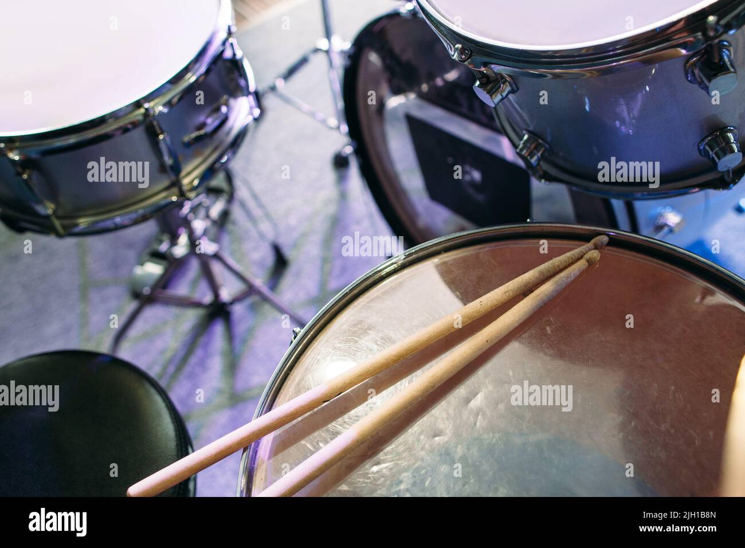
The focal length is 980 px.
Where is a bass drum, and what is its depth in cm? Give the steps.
Pixel: (442, 141)
Endpoints: (350, 56), (634, 228)
Span in the image = √((634 - 350)² + (228 - 56)²) = 332 px
Real span ≈ 40.3 cm
Distance = focal length × real span / span in the image = 980 × 40.3 / 332 = 119.0 cm
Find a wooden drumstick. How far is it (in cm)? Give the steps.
Pixel: (350, 376)
Endpoints: (130, 496), (607, 238)
Span in the image = √((607 - 130)² + (496 - 238)²) = 542 px
Real span ≈ 40.6 cm
Distance = focal length × real span / span in the image = 980 × 40.6 / 542 = 73.4 cm
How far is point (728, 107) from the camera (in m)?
0.77
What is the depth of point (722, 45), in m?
0.71
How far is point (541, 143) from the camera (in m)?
0.86
